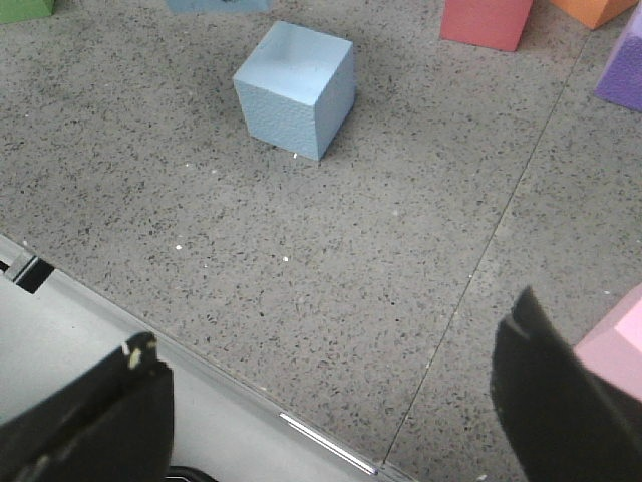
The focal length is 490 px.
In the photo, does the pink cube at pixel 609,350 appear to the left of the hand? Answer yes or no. no
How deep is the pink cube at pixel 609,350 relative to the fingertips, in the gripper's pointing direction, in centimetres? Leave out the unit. 10.8
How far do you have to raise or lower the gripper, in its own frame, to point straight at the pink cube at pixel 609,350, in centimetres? down by 6.9
